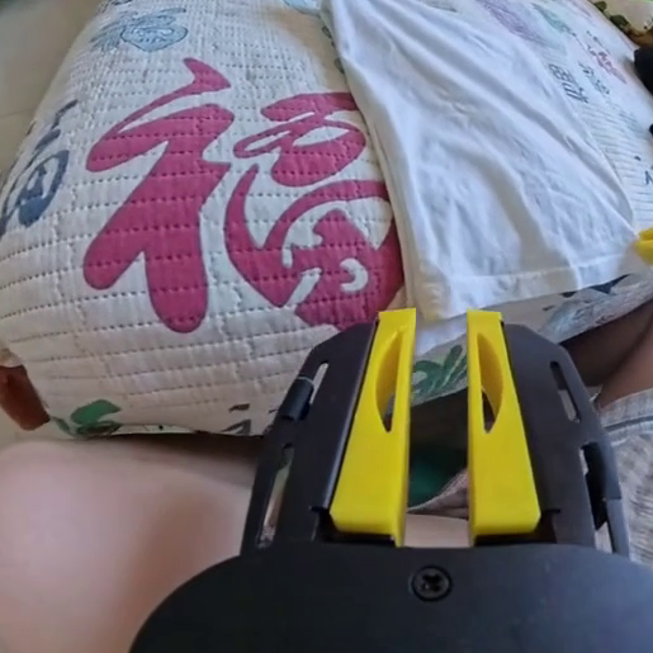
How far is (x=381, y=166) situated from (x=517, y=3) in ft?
1.936

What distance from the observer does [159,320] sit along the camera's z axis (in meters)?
0.160

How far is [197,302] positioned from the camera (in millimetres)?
164

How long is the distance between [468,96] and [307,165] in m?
0.195

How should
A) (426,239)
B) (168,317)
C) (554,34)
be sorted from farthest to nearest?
(554,34)
(426,239)
(168,317)

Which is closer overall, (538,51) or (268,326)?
(268,326)

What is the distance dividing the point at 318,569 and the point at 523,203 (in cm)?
27.5

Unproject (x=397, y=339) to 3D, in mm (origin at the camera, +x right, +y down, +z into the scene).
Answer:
(21, 4, 107)

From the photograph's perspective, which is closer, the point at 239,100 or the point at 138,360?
the point at 138,360

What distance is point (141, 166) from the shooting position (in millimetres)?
160

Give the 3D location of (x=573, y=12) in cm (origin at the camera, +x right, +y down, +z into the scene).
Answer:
(53.5, -78.9, 50.5)

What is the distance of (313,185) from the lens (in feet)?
0.597

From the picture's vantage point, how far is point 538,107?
29.2cm

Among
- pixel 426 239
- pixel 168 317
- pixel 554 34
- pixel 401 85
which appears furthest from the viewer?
pixel 554 34

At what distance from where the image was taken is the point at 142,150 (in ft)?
0.535

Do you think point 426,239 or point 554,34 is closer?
point 426,239

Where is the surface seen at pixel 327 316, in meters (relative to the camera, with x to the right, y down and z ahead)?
(0.000, -0.005, 0.188)

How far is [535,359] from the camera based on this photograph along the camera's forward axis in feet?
0.279

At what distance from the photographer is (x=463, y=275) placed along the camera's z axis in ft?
0.653

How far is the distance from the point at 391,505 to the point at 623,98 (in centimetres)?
74.7

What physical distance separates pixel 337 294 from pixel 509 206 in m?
0.154

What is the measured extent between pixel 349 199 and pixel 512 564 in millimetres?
180

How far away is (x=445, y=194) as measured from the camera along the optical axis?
0.210 meters
